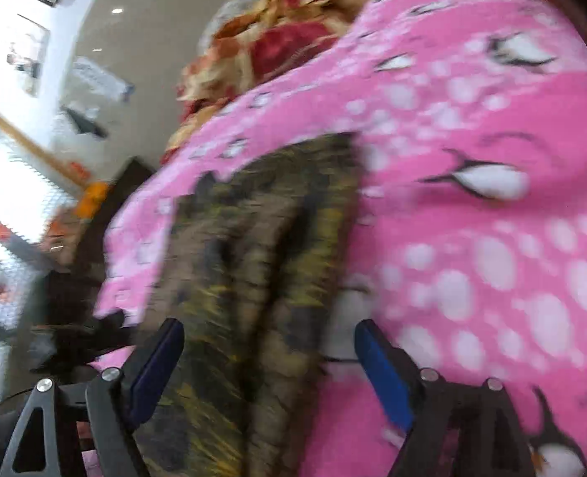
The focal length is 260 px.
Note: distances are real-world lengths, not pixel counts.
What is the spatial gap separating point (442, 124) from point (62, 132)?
2551mm

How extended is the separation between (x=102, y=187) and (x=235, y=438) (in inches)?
79.06

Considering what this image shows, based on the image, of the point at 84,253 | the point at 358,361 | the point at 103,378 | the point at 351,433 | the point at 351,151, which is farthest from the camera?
the point at 84,253

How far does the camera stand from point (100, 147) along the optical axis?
152.5 centimetres

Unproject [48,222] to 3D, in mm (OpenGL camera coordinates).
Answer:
(-2181, 191, -1498)

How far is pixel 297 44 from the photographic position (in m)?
0.509

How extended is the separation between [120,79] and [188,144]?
1.339 meters

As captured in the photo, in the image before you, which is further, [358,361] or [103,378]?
[358,361]

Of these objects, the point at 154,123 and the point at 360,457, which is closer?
the point at 360,457

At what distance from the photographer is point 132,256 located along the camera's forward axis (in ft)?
1.354

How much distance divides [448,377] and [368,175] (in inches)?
4.52

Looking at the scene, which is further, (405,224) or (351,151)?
(351,151)

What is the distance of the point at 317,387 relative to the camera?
0.097m

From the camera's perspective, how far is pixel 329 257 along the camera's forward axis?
114 millimetres

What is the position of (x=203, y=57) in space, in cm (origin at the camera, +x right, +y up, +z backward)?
(-24.7, 54.4, -58.4)

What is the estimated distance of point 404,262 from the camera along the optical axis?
104 mm

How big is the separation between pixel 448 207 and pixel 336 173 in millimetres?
71

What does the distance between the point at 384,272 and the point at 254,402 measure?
0.081 meters

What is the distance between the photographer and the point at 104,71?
0.999 metres

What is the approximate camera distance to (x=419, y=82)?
4.80 inches

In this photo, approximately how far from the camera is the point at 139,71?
1037mm

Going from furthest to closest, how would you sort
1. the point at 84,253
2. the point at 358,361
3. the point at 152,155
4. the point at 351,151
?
the point at 152,155 > the point at 84,253 > the point at 351,151 > the point at 358,361

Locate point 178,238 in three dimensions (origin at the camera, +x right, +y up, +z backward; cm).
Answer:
(-10.5, 0.1, -21.8)
